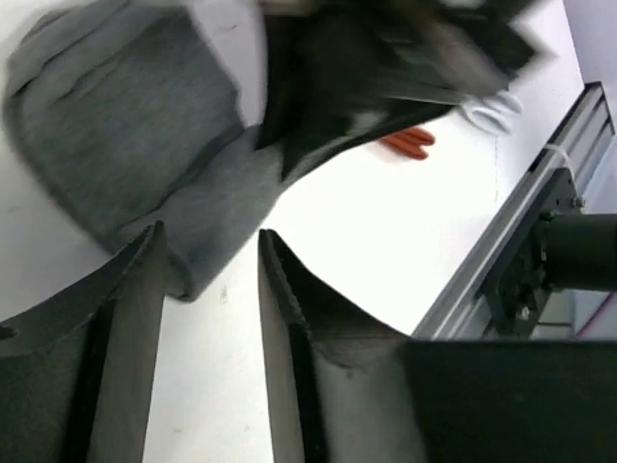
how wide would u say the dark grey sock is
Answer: 11.5 cm, roughly.
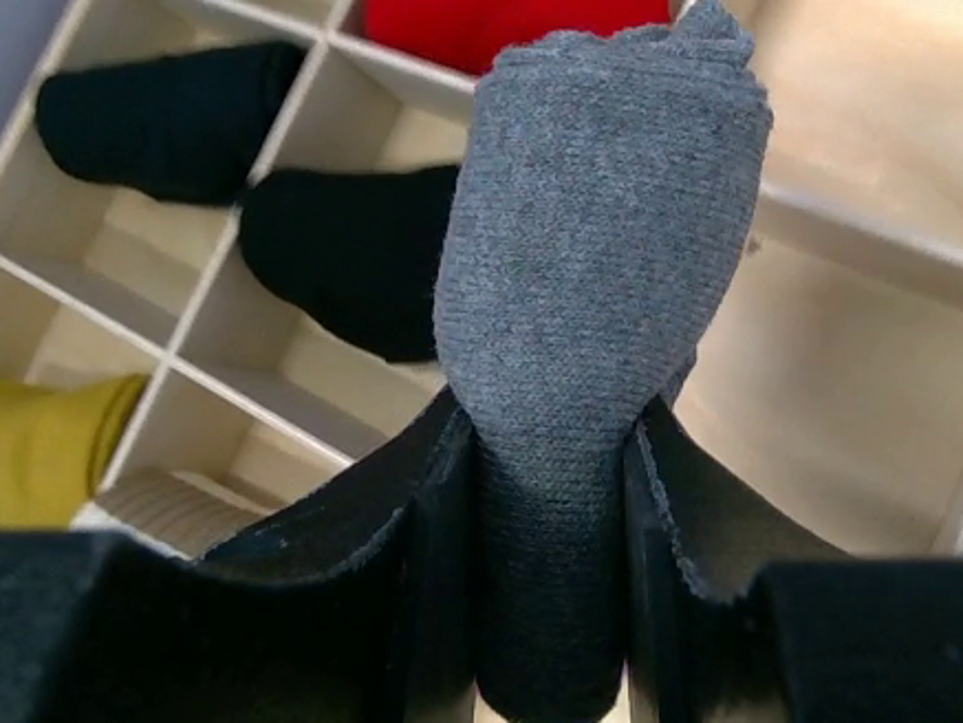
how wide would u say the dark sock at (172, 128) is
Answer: 4.9 cm, roughly.
